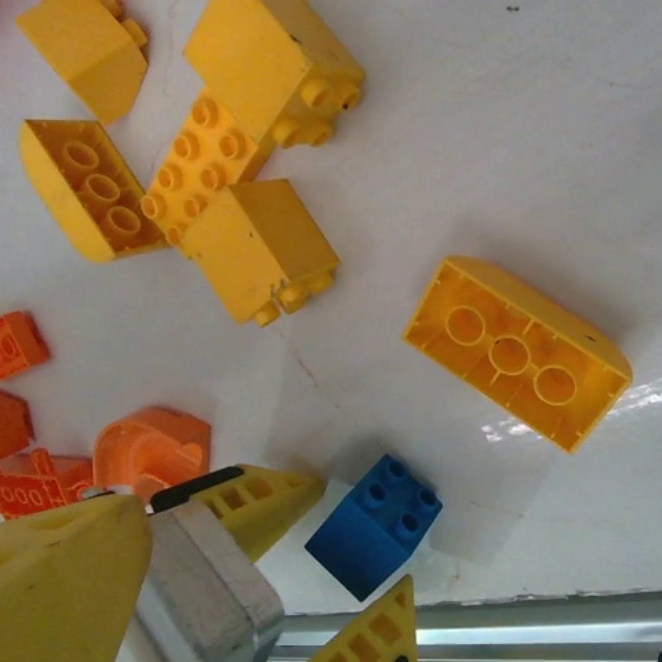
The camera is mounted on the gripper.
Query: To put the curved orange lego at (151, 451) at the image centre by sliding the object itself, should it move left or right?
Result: right
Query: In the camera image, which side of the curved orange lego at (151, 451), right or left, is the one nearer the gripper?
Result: right
